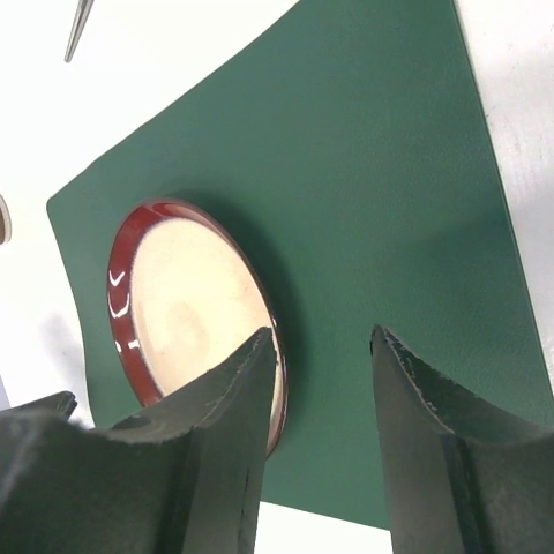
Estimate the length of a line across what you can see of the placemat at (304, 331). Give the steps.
Physical span ~ 29.1 cm
Edges: (237, 55), (350, 519)
Apparent span = sqrt((350 - 237)**2 + (519 - 55)**2) = 478 px
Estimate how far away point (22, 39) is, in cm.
41.8
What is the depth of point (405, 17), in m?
0.195
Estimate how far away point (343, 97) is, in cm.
22.3
